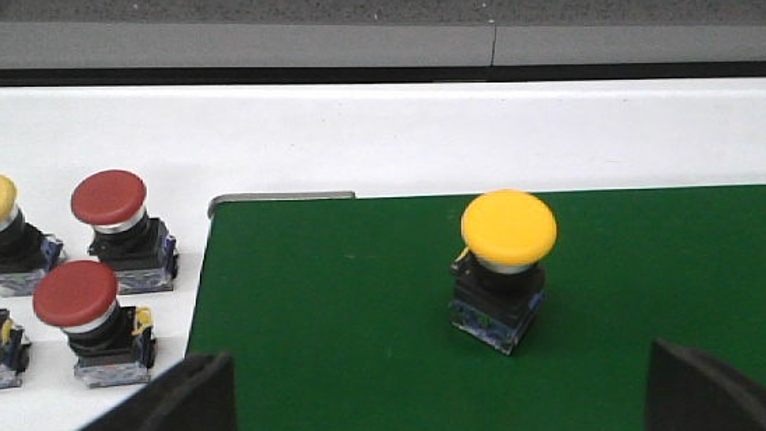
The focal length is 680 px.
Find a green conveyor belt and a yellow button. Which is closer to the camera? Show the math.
Green conveyor belt: pixel (324, 294), depth: about 33.9 cm
Yellow button: pixel (509, 225), depth: about 26.8 cm
Comparison: 26.8 < 33.9
Closer to the camera: yellow button
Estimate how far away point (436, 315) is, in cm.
33.2
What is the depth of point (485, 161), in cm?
49.2
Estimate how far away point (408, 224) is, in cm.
36.7
